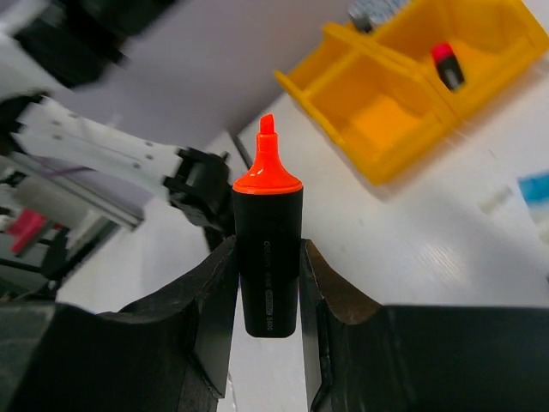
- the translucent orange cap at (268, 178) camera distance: 5.0 in
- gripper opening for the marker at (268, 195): 1.0 in
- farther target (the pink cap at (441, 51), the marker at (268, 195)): The pink cap
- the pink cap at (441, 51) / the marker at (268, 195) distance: 17.9 in
